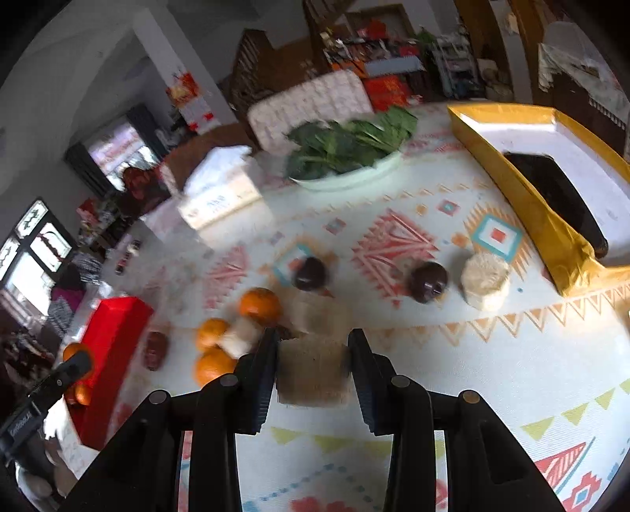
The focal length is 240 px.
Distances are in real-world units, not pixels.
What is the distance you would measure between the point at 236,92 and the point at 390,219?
364.3 centimetres

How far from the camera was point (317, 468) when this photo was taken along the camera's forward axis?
106 mm

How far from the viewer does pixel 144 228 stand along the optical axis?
0.674 metres

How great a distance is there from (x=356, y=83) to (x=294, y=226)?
0.678 metres

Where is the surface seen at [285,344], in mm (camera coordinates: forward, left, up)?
(109, 12, -34)

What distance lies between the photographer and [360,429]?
0.114 metres

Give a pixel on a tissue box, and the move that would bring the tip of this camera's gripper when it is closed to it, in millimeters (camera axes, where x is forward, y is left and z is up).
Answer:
(219,193), offset (220, 147, 160)

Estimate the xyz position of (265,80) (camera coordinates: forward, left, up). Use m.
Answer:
(2.898, 0.726, 3.042)

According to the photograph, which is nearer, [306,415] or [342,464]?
[342,464]

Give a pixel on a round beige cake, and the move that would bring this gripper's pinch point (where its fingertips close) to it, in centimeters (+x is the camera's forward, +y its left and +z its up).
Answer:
(485, 281), offset (-1.4, -10.1, 3.1)

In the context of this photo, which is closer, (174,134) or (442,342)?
(442,342)

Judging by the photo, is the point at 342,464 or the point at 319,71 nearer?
the point at 342,464

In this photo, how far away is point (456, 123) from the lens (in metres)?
0.239

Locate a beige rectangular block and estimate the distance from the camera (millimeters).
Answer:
[312,372], 102 millimeters

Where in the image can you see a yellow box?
(551,220)

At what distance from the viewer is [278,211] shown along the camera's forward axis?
0.311 m

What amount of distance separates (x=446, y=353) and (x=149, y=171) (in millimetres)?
4126

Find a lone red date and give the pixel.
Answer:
[156,348]

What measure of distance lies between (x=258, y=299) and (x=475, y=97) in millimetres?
3789

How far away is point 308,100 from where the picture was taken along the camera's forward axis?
66.2 centimetres

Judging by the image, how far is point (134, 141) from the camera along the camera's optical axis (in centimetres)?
443.8

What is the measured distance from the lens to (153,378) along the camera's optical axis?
20.5cm
